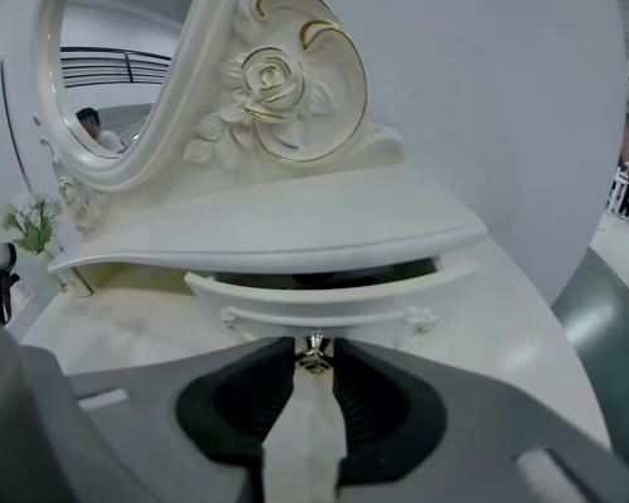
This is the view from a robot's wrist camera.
The depth of the spot at x=278, y=145 minus the depth of the spot at x=304, y=79 comes out to 0.051 m.
Between the spot at x=304, y=79 and the spot at x=235, y=111, the distance is 0.079 m.
The estimated distance from the spot at x=242, y=90 to the spot at x=278, y=145 is 0.068 m.
